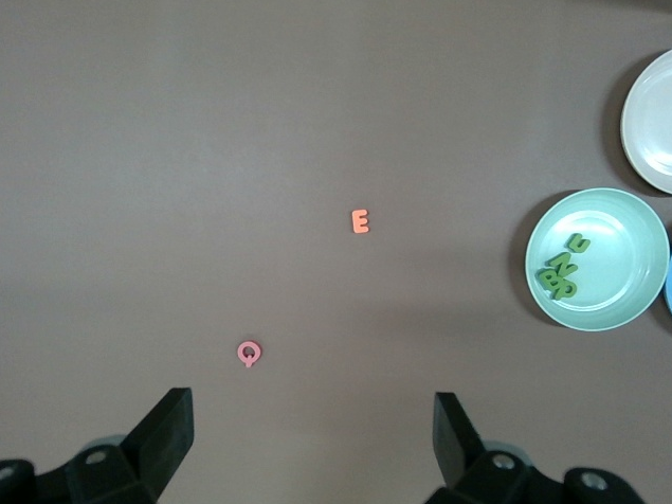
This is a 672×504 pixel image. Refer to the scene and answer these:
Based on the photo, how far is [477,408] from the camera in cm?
60.3

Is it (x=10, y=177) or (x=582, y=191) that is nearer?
(x=582, y=191)

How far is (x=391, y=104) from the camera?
563mm

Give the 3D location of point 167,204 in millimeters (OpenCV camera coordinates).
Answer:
(-237, -66, 579)

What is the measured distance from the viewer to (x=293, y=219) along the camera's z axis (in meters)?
0.579

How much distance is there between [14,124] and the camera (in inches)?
22.45

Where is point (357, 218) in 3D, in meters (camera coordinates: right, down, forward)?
(0.030, -0.046, 0.571)

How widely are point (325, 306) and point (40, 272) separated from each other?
41.4cm

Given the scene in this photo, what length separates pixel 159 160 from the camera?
0.573 metres

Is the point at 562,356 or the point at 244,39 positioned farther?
the point at 562,356

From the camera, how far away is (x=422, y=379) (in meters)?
0.600

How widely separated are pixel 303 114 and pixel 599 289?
1.599ft

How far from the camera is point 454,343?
594mm

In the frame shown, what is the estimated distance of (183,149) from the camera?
0.571 metres

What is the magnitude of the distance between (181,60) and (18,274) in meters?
0.385

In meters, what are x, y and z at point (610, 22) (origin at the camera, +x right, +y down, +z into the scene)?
(0.371, -0.310, 0.551)

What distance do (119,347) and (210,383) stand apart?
0.143m

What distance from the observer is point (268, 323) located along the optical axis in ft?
1.951

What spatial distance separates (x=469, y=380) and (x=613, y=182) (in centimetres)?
34.8

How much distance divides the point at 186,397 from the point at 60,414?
2.029 feet
